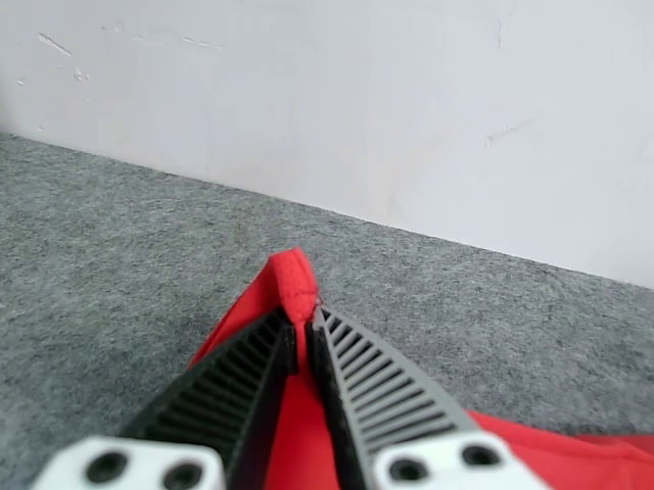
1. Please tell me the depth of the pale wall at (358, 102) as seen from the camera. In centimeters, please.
Somewhere near 28.8 cm.
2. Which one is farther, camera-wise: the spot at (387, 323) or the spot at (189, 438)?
The spot at (387, 323), it's more distant.
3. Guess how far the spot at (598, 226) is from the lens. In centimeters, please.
28.3 cm from the camera.
